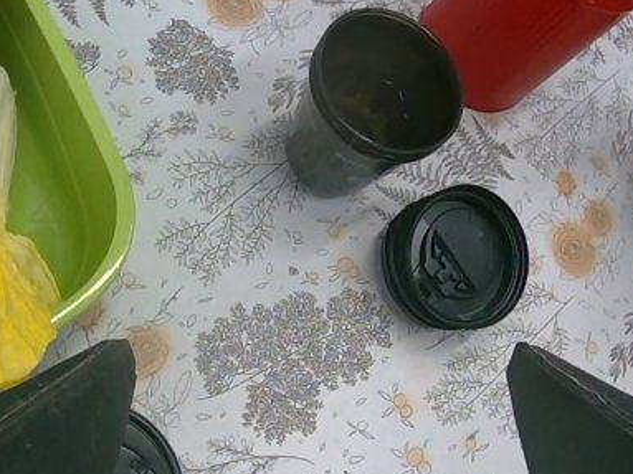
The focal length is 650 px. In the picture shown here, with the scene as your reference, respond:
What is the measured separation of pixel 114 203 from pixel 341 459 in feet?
0.673

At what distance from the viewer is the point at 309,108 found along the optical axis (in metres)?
0.359

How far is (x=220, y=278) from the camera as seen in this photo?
40.1 centimetres

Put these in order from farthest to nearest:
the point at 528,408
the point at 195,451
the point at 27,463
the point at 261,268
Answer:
1. the point at 261,268
2. the point at 195,451
3. the point at 528,408
4. the point at 27,463

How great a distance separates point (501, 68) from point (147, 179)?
0.257 meters

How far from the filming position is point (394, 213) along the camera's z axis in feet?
1.503

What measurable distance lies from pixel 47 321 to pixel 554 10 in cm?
34.2

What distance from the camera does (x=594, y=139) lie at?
54.9 centimetres

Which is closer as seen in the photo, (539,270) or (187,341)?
(187,341)

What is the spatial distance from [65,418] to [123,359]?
3.5cm

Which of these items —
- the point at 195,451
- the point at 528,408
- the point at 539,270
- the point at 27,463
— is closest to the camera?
the point at 27,463

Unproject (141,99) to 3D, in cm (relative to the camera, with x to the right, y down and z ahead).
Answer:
(-11.1, -8.7, 42.0)

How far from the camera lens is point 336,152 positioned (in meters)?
0.367

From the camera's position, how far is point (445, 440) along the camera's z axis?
1.374ft

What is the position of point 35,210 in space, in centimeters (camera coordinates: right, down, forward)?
(-16.0, -1.5, 37.2)

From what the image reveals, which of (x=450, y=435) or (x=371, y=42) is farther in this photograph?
(x=450, y=435)

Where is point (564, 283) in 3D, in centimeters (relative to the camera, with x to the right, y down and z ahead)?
(19.0, 3.6, 49.2)

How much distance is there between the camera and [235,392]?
382mm

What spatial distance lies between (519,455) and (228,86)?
320 millimetres

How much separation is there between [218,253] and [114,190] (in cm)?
10.5

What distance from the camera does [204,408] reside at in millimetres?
374

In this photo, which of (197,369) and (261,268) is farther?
(261,268)

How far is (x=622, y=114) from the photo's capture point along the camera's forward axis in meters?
0.570
